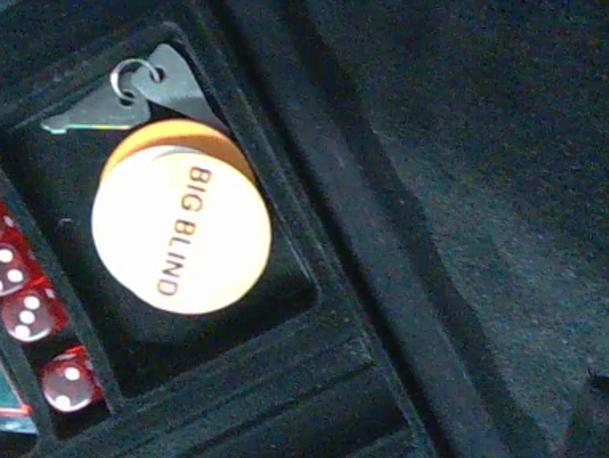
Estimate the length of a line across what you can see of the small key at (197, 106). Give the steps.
True size ~ 3.1 cm
Endpoints: (147, 64), (225, 130)
Size in pixels = sqrt((225 - 147)**2 + (130 - 64)**2) = 102 px
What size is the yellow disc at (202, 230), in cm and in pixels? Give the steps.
True size ~ 5.2 cm
Endpoints: (93, 230), (270, 230)
Size in pixels = 270 - 93 = 177 px
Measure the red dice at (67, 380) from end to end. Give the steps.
True size ~ 1.7 cm
Endpoints: (58, 357), (79, 409)
Size in pixels = sqrt((79 - 58)**2 + (409 - 357)**2) = 56 px
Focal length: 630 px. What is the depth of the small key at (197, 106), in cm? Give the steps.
Distance = focal length * true size / size in pixels = 630 * 3.1 / 102 = 19.1 cm
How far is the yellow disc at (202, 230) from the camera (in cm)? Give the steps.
Distance = focal length * true size / size in pixels = 630 * 5.2 / 177 = 18.5 cm
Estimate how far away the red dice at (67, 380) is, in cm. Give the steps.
Distance = focal length * true size / size in pixels = 630 * 1.7 / 56 = 19.1 cm
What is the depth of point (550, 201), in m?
0.121
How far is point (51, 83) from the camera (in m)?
0.179
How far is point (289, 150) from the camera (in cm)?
16.4
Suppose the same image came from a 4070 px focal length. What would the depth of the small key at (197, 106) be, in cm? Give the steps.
Distance = focal length * true size / size in pixels = 4070 * 3.1 / 102 = 123.7 cm
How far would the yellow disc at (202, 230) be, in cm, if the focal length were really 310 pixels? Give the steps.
Distance = focal length * true size / size in pixels = 310 * 5.2 / 177 = 9.1 cm
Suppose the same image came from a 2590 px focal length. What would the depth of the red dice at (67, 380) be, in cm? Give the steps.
Distance = focal length * true size / size in pixels = 2590 * 1.7 / 56 = 78.6 cm
